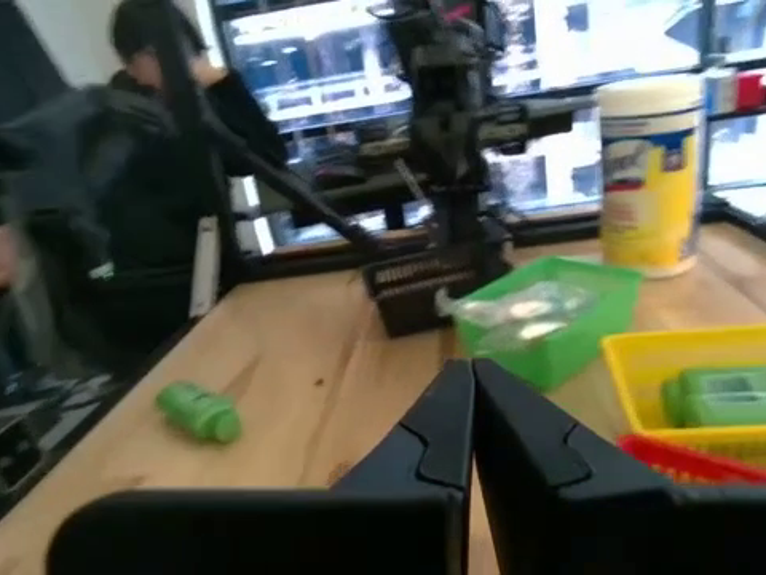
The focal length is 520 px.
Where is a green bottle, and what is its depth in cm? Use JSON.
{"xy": [200, 409], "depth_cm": 43.1}
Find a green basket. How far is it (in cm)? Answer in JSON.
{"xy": [557, 356], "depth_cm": 41.4}
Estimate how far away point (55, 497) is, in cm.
39.1
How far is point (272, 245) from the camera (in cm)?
91.5
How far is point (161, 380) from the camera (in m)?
0.551
